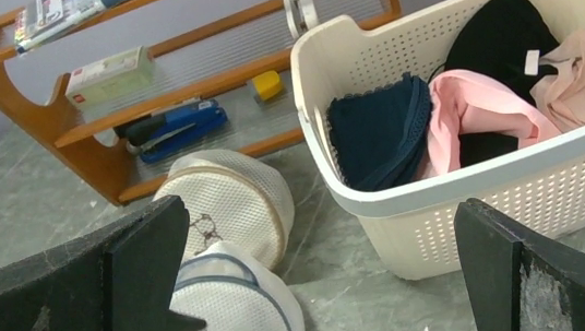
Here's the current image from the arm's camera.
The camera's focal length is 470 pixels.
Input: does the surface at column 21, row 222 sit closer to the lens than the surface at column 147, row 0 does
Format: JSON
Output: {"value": false}
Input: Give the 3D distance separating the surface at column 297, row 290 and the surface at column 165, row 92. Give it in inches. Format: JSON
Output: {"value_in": 12.2}
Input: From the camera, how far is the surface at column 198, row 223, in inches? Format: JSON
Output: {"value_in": 22.0}
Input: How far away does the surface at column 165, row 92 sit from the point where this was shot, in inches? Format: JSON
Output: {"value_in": 25.5}
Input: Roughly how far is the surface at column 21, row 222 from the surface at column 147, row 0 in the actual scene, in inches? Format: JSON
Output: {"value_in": 20.4}
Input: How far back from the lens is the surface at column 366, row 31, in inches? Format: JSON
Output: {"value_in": 21.8}
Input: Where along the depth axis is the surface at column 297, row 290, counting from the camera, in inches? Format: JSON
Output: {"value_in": 22.5}
